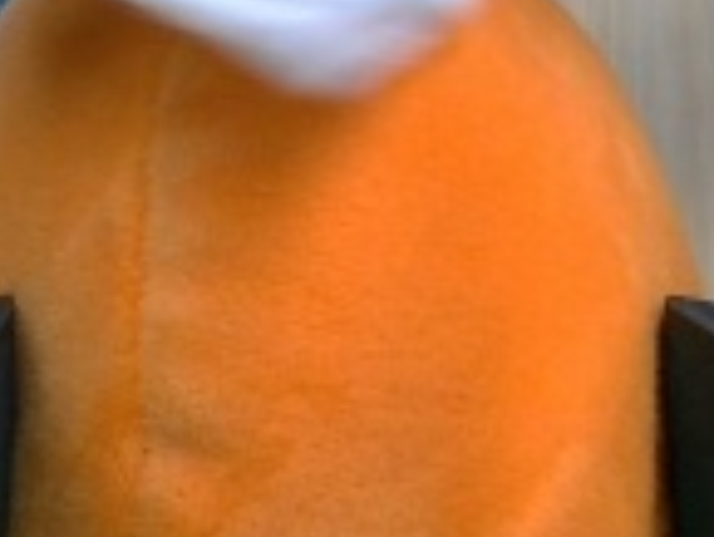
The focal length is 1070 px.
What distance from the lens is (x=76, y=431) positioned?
0.263 feet

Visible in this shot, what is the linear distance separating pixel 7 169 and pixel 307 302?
0.030 m

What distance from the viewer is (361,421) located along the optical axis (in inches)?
3.16

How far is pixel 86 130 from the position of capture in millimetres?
88

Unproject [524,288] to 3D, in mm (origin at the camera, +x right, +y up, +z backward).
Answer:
(13, -2, -89)

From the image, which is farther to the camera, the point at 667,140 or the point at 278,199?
the point at 667,140

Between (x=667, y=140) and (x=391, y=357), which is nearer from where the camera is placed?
(x=391, y=357)

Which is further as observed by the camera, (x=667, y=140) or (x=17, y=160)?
(x=667, y=140)

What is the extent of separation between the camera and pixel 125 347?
80mm

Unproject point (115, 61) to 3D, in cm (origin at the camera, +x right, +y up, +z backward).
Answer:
(-2.1, 1.8, -9.0)

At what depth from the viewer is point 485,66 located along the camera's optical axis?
9.5 cm

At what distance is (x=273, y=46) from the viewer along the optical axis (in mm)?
90

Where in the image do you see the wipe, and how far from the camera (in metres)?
[317, 7], 0.089 metres

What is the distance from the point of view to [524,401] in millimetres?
85

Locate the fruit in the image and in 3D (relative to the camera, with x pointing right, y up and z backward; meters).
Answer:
(307, 450), at (-0.004, -0.013, -0.079)

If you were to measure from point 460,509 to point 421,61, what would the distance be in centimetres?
3.7

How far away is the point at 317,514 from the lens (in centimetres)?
7.7

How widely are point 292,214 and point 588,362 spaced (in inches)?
1.09

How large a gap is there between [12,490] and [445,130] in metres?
0.046
